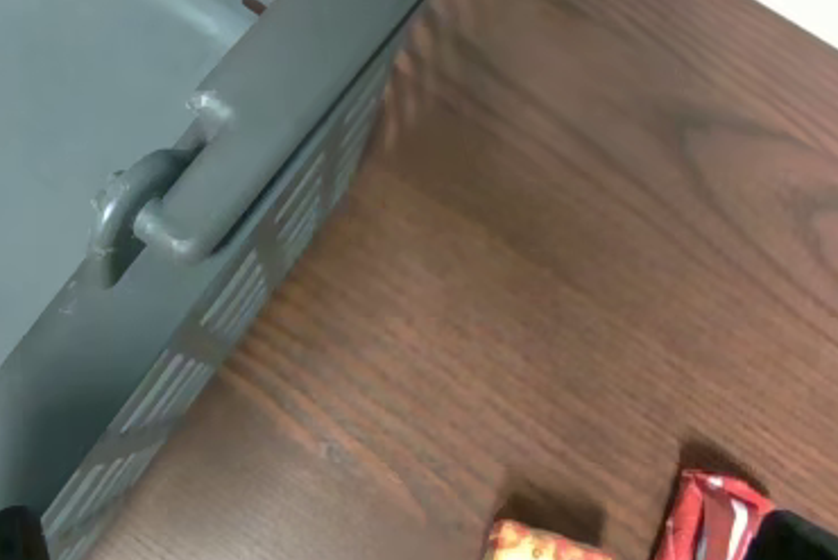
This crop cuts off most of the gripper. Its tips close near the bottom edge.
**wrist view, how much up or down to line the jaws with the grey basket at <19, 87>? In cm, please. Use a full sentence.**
According to the wrist camera, the grey basket at <19, 87> sits relative to the claw's center line at 0.8 centimetres up.

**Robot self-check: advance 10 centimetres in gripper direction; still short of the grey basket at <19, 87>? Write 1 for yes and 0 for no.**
1

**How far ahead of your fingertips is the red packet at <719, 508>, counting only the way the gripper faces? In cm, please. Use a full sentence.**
Looking down the gripper's axis, the fingertips are behind the red packet at <719, 508> by 19.6 centimetres.

